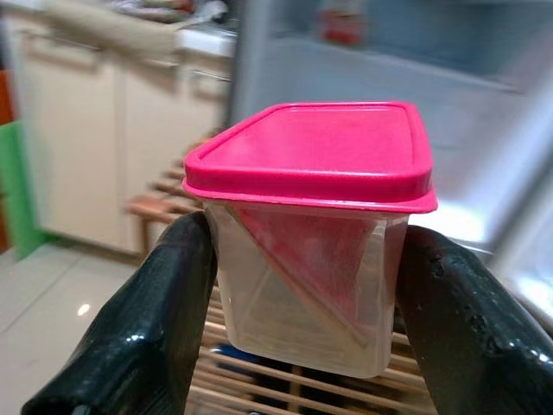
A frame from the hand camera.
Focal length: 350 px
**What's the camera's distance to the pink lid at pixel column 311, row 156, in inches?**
Roughly 3.4 inches

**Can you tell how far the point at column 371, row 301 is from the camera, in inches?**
Roughly 3.7 inches

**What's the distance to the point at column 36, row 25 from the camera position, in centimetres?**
Roughly 84.7 centimetres

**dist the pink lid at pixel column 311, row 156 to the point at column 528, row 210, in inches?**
Roughly 15.5 inches

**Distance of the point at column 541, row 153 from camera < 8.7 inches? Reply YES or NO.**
NO

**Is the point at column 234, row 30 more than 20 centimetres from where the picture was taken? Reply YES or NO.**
YES

